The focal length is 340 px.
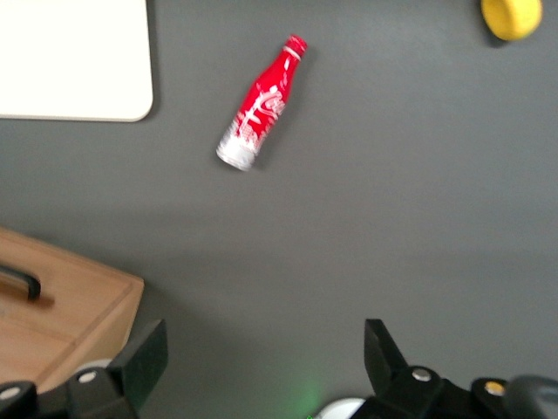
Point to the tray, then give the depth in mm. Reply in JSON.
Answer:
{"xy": [70, 61], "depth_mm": 471}

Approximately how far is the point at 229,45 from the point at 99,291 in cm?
39.8

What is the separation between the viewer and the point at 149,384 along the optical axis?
123 millimetres

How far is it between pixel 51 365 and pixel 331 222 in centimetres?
40.0

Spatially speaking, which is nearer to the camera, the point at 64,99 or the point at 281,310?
the point at 64,99

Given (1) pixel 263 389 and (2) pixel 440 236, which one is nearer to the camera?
(2) pixel 440 236

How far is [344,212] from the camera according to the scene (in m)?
0.534

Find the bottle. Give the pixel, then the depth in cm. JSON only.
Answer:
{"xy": [262, 105], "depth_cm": 44.3}

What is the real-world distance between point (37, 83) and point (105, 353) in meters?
0.399

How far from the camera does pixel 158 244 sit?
0.549 meters

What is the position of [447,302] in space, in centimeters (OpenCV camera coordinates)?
(28.6, 16.1, 58.0)

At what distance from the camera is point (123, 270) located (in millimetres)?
562

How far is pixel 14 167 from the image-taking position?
1.687ft

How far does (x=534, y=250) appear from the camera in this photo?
55.2 centimetres

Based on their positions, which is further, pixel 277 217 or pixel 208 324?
pixel 208 324

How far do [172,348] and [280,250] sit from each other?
274 millimetres

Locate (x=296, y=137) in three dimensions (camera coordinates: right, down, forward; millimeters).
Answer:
(21, -108, 501)

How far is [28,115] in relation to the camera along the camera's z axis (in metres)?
0.491

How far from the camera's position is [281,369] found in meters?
0.619
